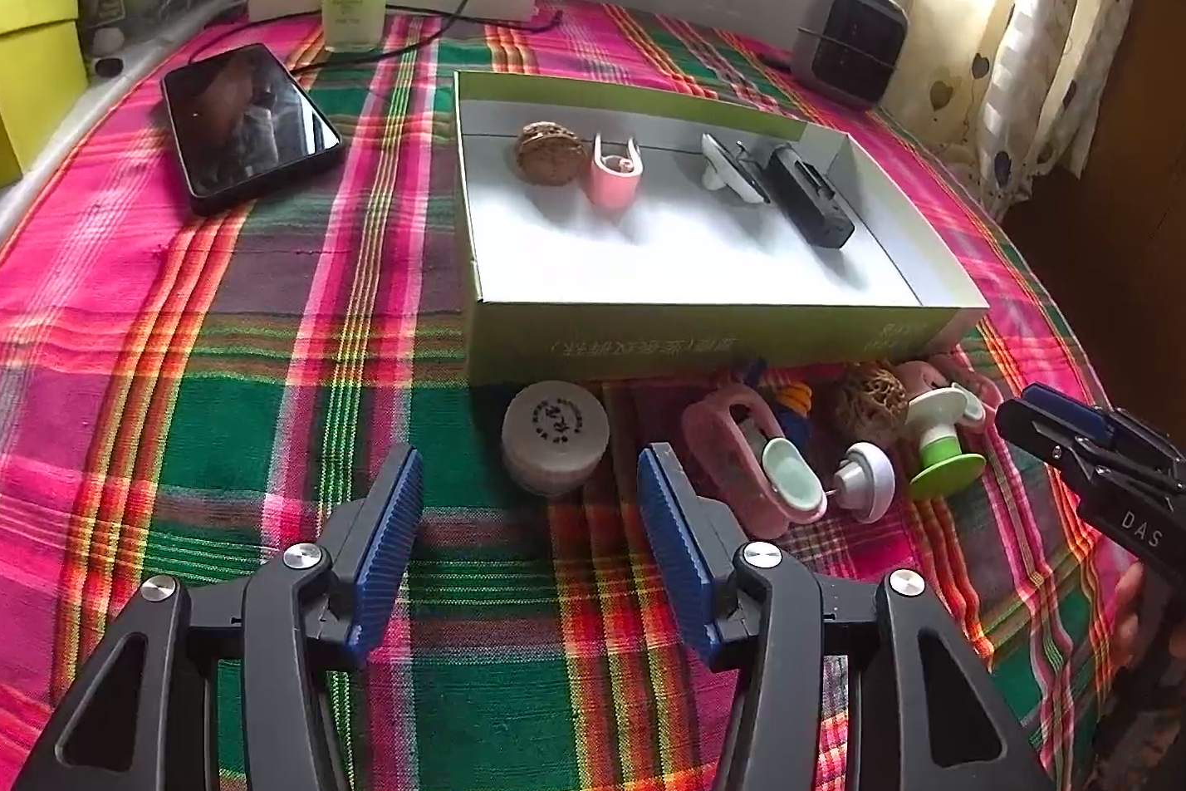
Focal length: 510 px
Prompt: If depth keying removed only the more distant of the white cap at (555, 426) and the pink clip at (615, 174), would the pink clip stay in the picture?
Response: no

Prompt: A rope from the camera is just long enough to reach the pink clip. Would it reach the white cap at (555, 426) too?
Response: yes

